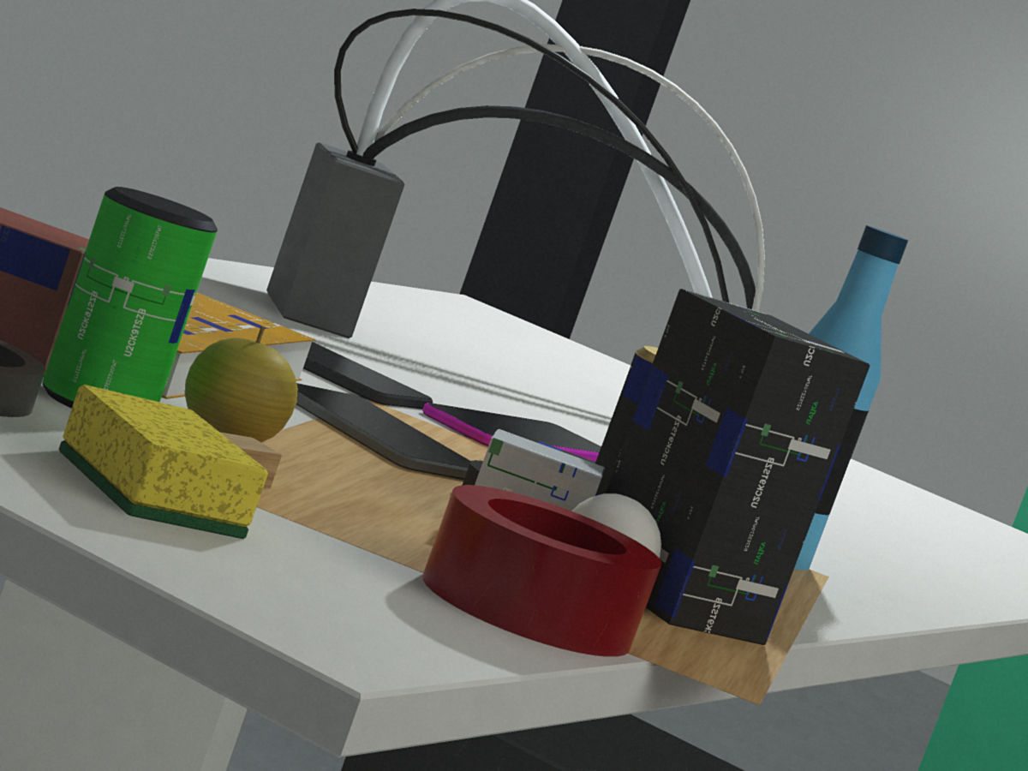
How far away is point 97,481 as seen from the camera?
1.320 m

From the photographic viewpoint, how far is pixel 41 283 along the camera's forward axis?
59.99 inches

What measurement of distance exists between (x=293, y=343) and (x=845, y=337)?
0.369m

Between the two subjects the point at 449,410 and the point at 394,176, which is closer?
the point at 449,410

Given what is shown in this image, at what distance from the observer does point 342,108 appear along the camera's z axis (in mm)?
2116

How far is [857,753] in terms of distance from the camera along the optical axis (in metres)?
5.147

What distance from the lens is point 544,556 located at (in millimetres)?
1316

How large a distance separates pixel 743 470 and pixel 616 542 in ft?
0.351

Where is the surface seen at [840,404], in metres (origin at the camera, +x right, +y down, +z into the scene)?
(0.182, 0.011, 1.479)

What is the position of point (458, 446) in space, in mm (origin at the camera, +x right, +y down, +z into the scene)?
(-37, 41, 1792)

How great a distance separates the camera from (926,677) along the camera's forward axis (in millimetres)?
6118

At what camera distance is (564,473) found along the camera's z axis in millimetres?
1520

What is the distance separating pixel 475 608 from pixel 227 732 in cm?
195.6

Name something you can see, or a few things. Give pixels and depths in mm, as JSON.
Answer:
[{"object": "can", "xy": [130, 297], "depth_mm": 1467}, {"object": "sponge", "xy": [162, 463], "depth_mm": 1285}]

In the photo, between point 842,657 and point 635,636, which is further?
point 842,657

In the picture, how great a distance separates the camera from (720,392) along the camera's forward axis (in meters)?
1.477

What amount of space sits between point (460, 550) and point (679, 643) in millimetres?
160
